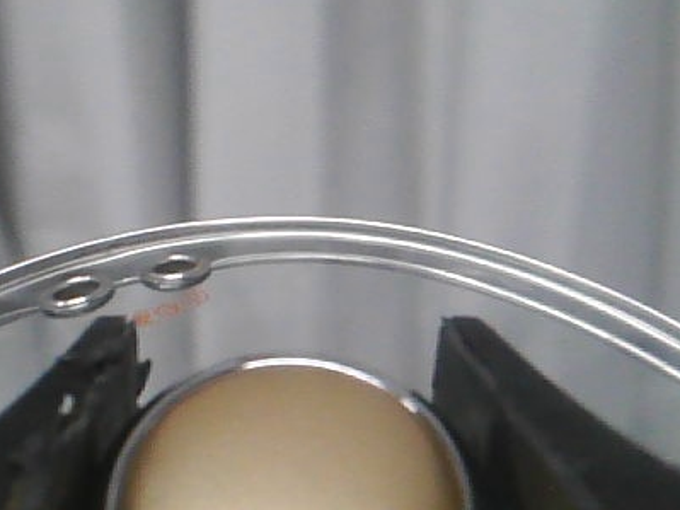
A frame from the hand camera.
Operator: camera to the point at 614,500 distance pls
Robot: 2.8 inches
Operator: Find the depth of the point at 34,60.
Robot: 19.0 inches
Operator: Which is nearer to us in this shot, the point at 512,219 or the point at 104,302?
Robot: The point at 104,302
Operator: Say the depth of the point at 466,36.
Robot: 20.1 inches
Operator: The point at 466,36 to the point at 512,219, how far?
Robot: 4.8 inches
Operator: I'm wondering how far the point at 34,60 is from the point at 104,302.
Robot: 12.1 inches
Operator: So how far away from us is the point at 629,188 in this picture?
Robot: 22.0 inches
